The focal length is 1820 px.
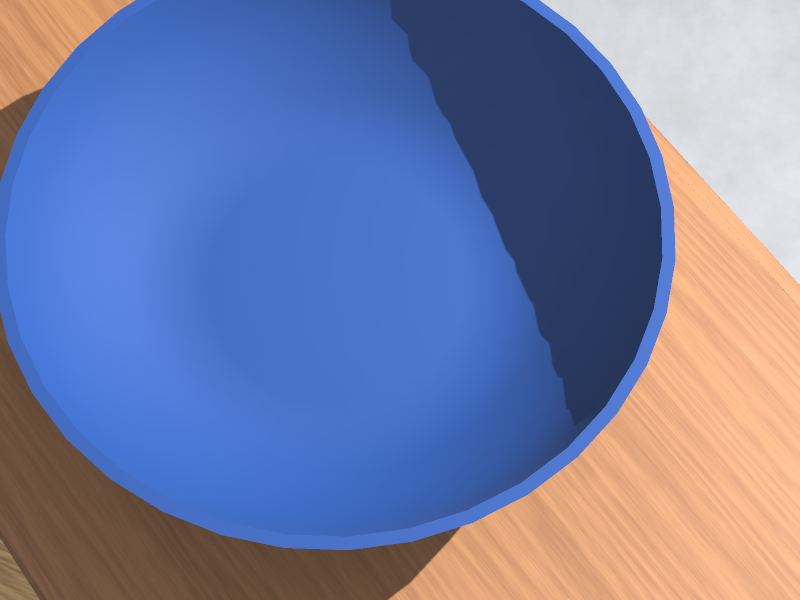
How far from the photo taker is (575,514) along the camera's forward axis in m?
0.42

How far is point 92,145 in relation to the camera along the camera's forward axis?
0.44 metres

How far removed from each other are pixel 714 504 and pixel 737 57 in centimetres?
160.3

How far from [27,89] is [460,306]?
12.8 cm

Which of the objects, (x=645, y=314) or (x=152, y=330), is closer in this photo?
(x=645, y=314)

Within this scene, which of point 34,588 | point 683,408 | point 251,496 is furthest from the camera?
point 34,588

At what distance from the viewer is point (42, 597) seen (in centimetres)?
97.7

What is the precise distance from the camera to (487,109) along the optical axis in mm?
455

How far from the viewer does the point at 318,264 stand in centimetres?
44.6

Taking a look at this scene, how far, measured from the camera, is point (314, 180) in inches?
17.95

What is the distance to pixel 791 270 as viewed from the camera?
1.86 metres

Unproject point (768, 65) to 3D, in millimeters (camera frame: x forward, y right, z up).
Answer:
(1967, 398, 253)

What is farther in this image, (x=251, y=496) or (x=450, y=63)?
(x=450, y=63)

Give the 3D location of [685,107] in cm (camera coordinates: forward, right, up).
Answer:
(194.4, 30.5, 20.5)

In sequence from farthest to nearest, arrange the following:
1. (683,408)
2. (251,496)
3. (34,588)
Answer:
(34,588) → (683,408) → (251,496)

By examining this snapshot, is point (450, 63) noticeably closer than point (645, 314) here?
No

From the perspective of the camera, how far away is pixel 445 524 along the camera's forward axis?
386 mm

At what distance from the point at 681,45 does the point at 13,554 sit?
1.25 m

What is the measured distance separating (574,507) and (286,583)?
69 millimetres

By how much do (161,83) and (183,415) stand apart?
8.5 centimetres

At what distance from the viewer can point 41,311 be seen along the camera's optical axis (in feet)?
1.37

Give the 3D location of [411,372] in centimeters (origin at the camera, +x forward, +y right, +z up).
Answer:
(43.4, 0.3, -1.7)

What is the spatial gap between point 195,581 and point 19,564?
529mm
